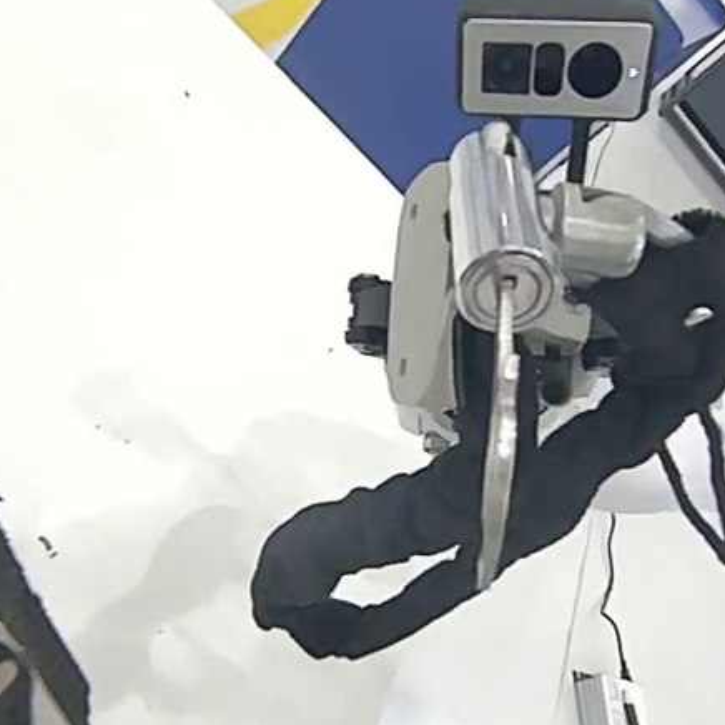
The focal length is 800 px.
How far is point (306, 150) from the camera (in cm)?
69.0
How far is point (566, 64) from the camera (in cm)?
26.0
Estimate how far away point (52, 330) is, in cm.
44.3
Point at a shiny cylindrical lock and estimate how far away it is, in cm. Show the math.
Position in the image: (501, 240)
Edge pixels: (450, 231), (543, 222)
Size in pixels = sqrt((543 - 450)**2 + (231 - 222)**2) = 93 px
Real size ~ 1.8 cm
Distance from the camera = focal length * real size / size in pixels = 800 * 1.8 / 93 = 15.5 cm
